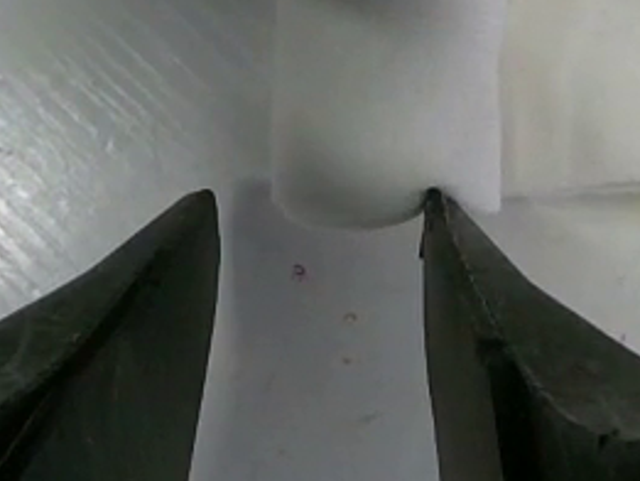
depth of point x=364, y=249: 0.169 m
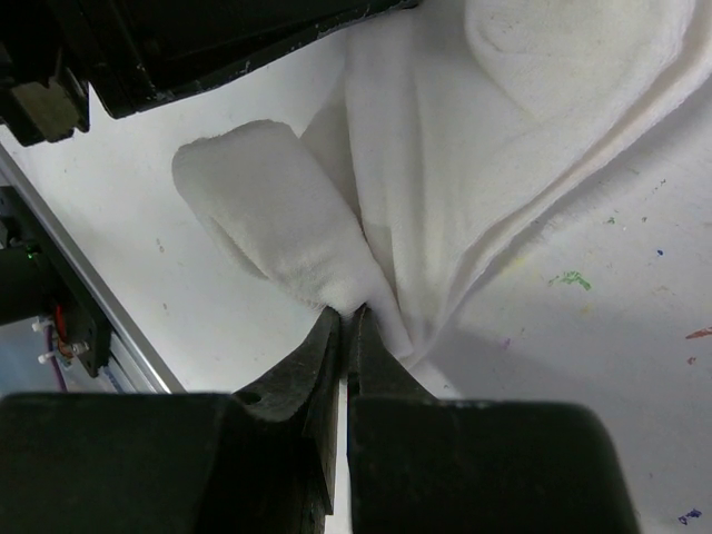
depth of point x=57, y=342: 0.425 m
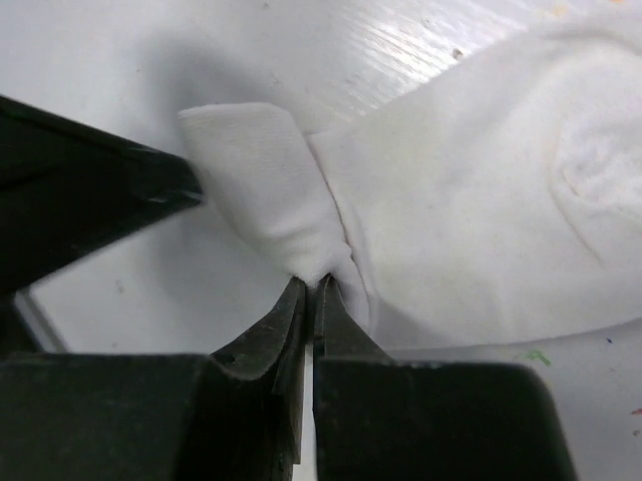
depth of point x=504, y=442: 0.030 m
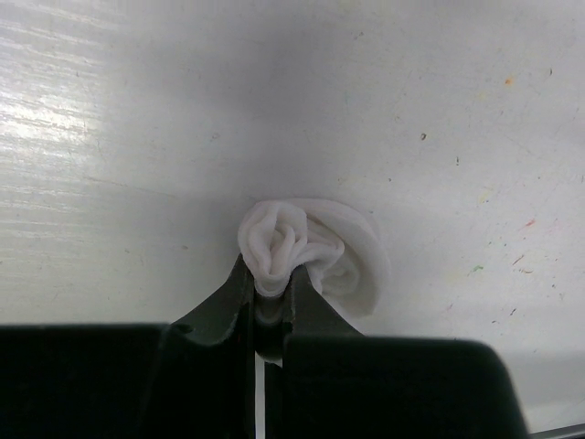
depth of point x=60, y=296: 0.143 m
